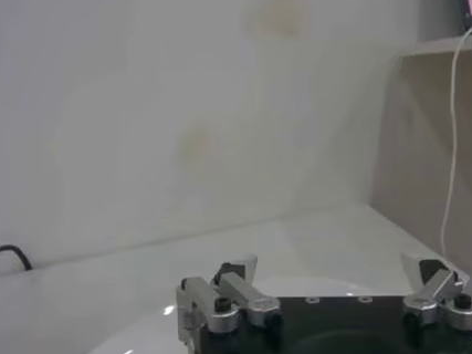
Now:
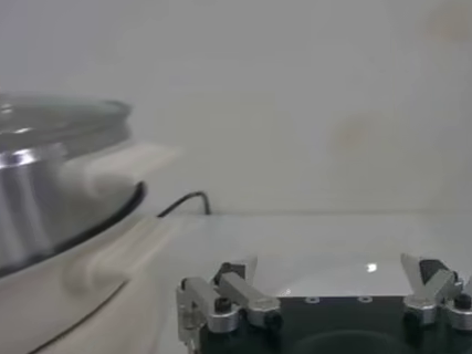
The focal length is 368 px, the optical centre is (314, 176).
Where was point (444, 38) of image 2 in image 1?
[273, 37]
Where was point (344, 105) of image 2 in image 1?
[178, 118]
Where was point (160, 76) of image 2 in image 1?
out of view
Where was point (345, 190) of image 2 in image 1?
[198, 210]
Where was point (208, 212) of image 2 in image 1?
[28, 267]
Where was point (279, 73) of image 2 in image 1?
[91, 90]
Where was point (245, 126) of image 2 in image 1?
[60, 156]
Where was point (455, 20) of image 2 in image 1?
[280, 19]
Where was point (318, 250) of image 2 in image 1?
[164, 284]
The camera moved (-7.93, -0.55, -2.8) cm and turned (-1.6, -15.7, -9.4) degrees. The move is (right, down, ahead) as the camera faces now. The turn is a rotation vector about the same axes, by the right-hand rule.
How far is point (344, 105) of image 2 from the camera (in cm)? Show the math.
In image 1: (178, 118)
Lens distortion: small
Without the rotation = (178, 118) rotated by (1.6, 15.7, 9.4) degrees = (295, 99)
Disparity in x = 295 - 344 = -49 px
Pixels from centre = 295 - 314 = -19 px
Depth = (focal length · move right - pixels from centre · move ahead) / disparity = (368 · (-7.93) - (-19) · (-2.8)) / (-49) = (-2918.24 - 53.2) / (-49) = -2971.44 / (-49) = 60.6 cm
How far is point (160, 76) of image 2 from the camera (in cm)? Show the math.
In image 1: out of view, so can't triangulate
Depth ≈ 57.1 cm
